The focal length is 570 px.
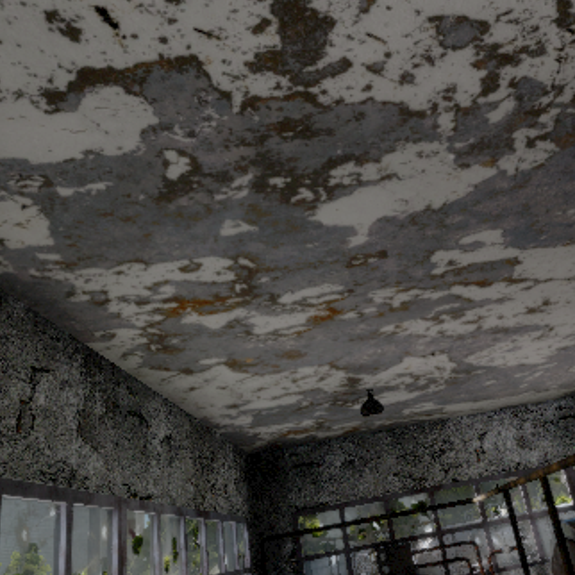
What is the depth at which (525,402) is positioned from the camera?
624 inches

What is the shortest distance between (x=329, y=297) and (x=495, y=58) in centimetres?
391

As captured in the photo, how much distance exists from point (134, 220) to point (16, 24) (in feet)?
6.69

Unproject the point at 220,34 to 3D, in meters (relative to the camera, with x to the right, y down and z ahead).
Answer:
(-0.37, -1.50, 3.57)

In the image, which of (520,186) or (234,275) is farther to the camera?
(234,275)

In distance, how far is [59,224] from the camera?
17.1ft

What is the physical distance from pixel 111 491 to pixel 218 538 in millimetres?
5655

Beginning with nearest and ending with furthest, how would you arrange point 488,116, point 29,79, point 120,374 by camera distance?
point 29,79, point 488,116, point 120,374

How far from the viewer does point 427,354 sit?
398 inches

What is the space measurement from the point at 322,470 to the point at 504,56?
14275 millimetres

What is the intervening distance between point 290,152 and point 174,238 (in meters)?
1.58

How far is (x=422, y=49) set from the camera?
3758 mm

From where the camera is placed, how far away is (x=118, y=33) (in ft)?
11.5

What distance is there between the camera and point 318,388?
1123cm

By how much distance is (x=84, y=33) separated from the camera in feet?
11.5

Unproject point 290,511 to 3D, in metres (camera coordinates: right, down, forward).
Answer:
(0.14, 6.35, 16.02)

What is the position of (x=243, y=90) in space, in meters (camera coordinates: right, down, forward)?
(-0.27, -1.32, 3.98)

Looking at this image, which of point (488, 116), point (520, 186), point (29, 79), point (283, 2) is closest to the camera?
point (283, 2)

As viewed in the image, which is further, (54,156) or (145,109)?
(54,156)

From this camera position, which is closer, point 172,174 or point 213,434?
point 172,174

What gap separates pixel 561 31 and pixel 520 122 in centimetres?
89

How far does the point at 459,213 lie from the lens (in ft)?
18.7

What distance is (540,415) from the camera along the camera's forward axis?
52.4 feet
